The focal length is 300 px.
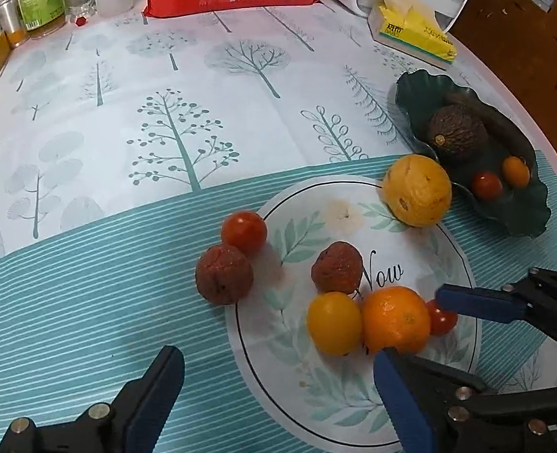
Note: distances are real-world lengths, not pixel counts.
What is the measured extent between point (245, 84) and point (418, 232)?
0.21 m

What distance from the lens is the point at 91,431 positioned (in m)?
0.06

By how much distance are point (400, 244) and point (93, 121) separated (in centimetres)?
27.7

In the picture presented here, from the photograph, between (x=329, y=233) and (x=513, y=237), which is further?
(x=513, y=237)

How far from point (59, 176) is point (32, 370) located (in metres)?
0.14

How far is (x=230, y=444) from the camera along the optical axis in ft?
0.43

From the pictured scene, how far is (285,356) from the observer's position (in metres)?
0.16

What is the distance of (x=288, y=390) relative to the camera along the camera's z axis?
15.3 cm

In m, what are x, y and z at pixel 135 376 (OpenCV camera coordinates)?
(-0.081, 0.081, 0.141)

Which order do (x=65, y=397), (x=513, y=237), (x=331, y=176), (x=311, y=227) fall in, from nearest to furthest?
(x=65, y=397) < (x=311, y=227) < (x=331, y=176) < (x=513, y=237)

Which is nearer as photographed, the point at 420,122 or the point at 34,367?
the point at 34,367

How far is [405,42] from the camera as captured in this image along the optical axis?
37.8 cm

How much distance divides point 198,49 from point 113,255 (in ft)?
0.83

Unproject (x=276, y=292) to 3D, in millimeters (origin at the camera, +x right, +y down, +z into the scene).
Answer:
(-1, 40, 180)

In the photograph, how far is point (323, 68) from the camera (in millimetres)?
312

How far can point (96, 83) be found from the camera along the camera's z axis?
248 millimetres

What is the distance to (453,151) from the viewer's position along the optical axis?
23.1 cm

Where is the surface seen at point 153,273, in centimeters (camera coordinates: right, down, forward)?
(-7.6, 2.7, 17.2)

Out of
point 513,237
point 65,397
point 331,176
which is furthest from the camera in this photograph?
point 513,237

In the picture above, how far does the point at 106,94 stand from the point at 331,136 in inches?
8.57

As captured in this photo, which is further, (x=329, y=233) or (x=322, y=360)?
(x=329, y=233)

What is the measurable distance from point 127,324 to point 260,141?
16.6 cm

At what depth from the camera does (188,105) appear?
0.24 metres
